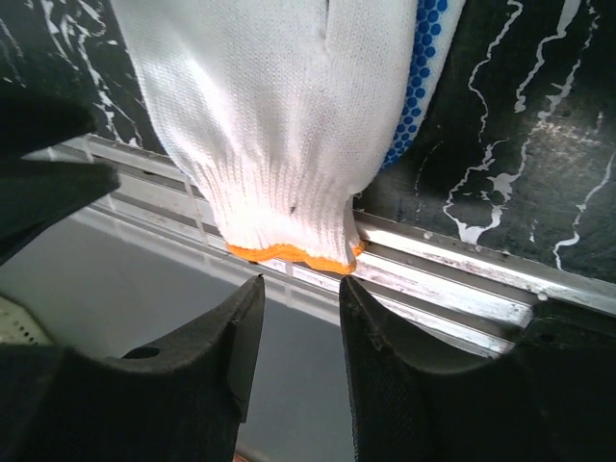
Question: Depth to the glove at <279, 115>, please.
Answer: 6.1 in

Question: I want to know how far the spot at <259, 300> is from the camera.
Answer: 5.3 in

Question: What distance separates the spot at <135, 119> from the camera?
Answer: 8.9 in

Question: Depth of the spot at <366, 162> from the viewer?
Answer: 6.0 in

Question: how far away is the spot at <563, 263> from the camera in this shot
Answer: 6.2 in

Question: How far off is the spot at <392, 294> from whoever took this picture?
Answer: 8.6 in

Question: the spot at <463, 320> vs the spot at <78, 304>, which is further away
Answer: the spot at <78, 304>

